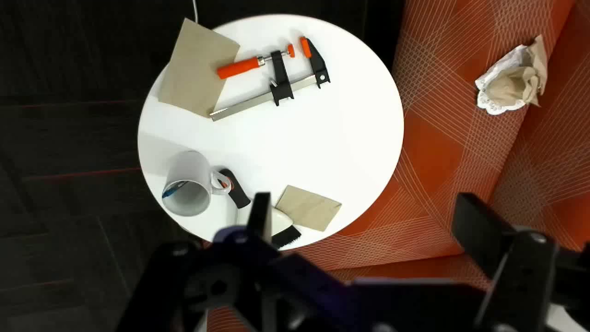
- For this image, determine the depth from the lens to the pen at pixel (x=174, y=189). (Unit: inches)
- 25.6 inches
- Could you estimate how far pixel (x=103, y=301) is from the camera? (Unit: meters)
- 1.834 meters
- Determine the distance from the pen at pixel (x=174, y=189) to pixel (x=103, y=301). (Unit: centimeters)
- 159.0 centimeters
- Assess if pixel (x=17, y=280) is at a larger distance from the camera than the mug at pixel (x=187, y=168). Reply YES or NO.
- YES
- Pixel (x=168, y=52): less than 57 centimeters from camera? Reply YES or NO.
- NO
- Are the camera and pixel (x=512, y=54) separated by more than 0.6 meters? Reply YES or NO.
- YES
